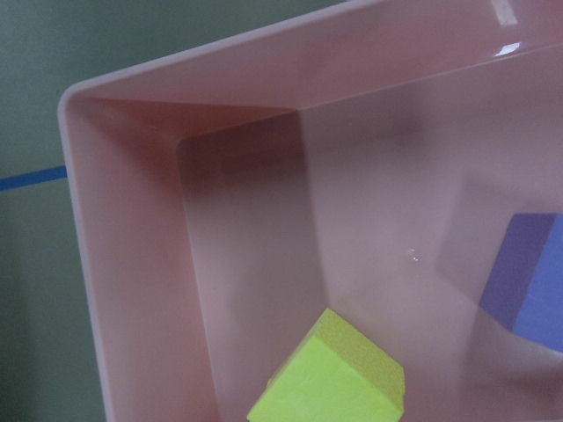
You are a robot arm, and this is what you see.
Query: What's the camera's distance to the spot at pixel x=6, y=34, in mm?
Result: Approx. 340 mm.
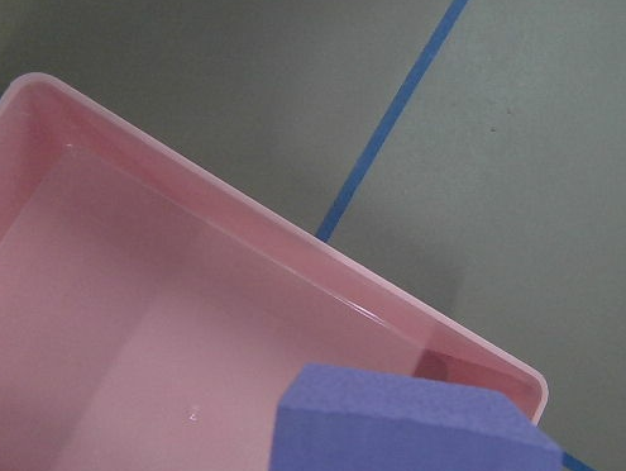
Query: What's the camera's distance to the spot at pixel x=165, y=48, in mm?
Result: Approx. 393 mm.
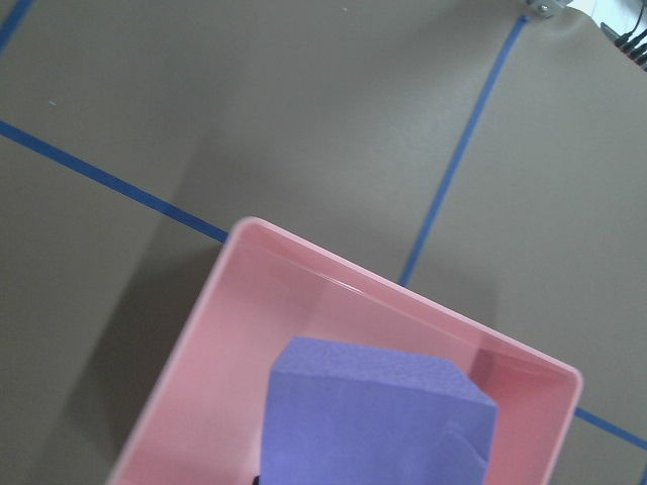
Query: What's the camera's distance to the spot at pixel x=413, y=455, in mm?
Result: Approx. 157 mm.
